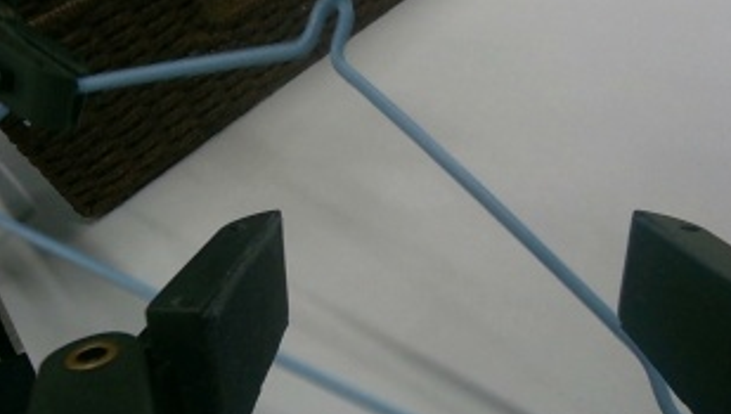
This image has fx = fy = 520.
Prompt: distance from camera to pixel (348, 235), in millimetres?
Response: Pixel (348, 235) is at a depth of 286 millimetres.

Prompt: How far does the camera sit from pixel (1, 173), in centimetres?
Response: Along the camera's viewing axis, pixel (1, 173) is 46 centimetres out.

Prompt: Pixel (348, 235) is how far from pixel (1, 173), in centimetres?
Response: The straight-line distance between pixel (1, 173) and pixel (348, 235) is 35 centimetres.

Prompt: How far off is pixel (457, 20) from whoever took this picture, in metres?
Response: Along the camera's viewing axis, pixel (457, 20) is 0.42 metres out.

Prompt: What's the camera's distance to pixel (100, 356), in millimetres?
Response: Pixel (100, 356) has a depth from the camera of 68 millimetres.

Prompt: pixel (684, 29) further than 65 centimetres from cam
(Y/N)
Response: N

